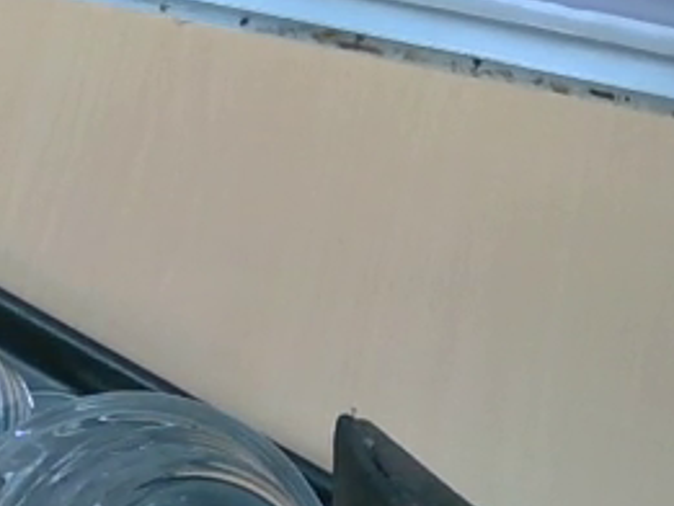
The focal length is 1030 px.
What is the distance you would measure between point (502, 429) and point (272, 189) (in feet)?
0.39

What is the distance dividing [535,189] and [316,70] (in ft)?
0.30

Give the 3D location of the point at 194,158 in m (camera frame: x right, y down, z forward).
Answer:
(-0.053, -0.035, 0.379)

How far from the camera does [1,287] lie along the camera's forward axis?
13.26 inches

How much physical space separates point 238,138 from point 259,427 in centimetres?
10.9

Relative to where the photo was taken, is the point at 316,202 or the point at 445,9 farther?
the point at 445,9

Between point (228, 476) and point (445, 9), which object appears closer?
point (228, 476)

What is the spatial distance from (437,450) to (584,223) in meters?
0.10

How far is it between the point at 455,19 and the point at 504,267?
0.352 feet

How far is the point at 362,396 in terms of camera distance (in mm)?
355

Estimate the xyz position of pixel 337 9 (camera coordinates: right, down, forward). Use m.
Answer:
(-0.001, -0.097, 0.417)

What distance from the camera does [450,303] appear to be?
36.9 cm

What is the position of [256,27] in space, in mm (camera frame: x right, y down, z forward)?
(-33, -89, 410)

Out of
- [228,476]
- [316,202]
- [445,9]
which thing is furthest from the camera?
[445,9]

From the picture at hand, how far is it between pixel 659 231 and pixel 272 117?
14.6 centimetres

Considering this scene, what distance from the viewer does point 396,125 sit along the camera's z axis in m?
0.39

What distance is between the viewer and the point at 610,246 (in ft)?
1.25

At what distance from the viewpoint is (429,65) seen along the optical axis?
0.41 metres

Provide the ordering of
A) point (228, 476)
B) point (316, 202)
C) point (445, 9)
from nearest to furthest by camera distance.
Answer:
1. point (228, 476)
2. point (316, 202)
3. point (445, 9)

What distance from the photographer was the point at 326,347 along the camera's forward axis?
1.181ft

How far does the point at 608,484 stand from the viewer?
1.159ft

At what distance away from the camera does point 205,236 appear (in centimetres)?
36.9
